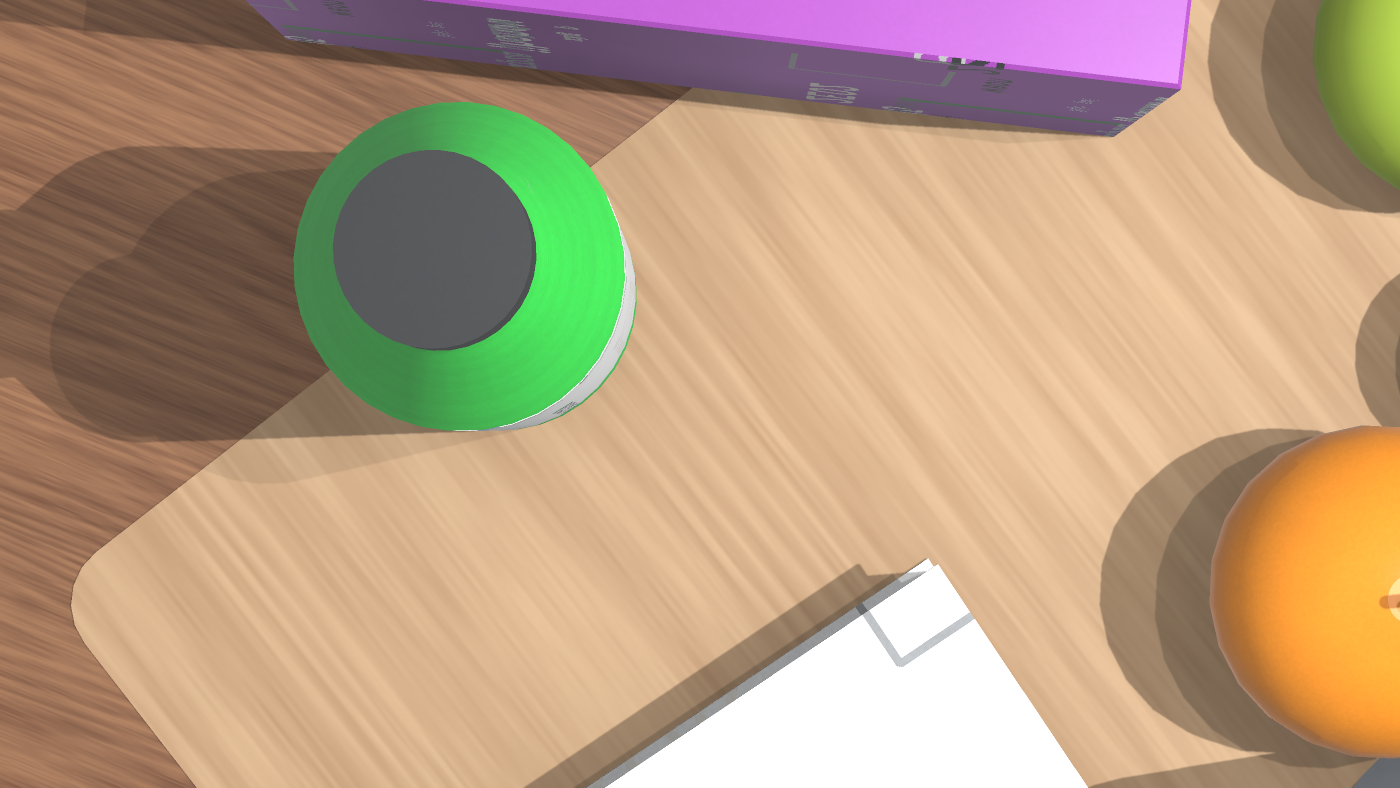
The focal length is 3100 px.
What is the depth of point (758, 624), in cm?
62.8
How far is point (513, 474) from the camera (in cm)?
62.9
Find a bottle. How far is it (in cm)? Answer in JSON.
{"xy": [464, 270], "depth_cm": 46.7}
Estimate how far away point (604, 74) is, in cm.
62.4
